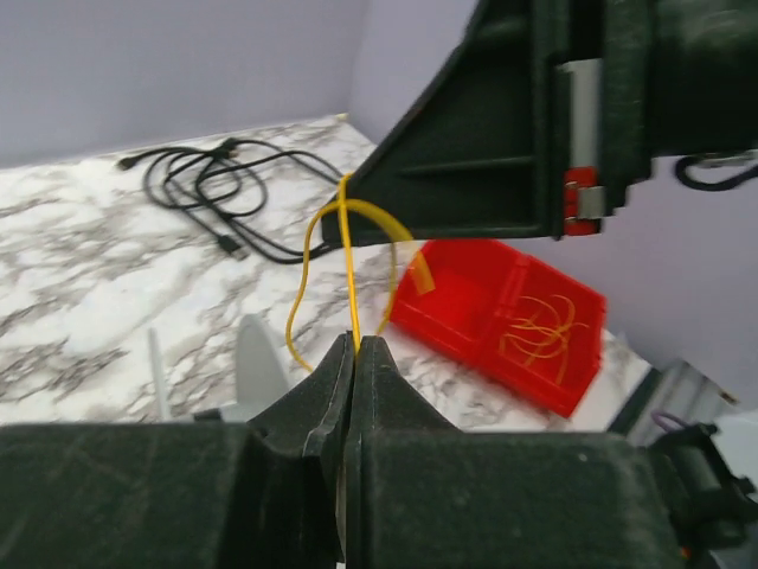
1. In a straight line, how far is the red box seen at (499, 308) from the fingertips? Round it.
40 centimetres.
